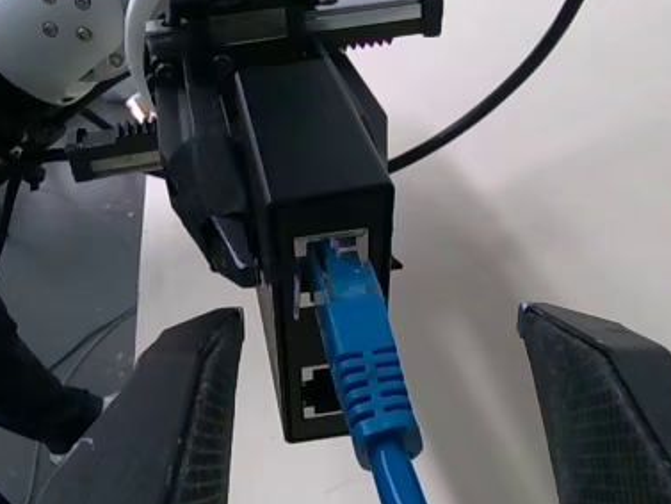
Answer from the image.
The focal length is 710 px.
Work out whether the point at <228, 330> or the point at <622, 257> is the more distant one. The point at <622, 257>
What is the distance between the camera and the point at <461, 358>? About 26.3 centimeters
What is the depth value of the point at <182, 65>? About 16.6 centimeters
Has the point at <381, 490> got more than 20 centimeters of space between it and the camera? No
So how far away from us is the point at <460, 187> in this picture? About 32.7 centimeters
Tell me how far into the scene the point at <353, 410> sits, measured from the camera. About 9.2 centimeters
how far the point at <182, 65> from the point at <622, 257> About 18.1 centimeters
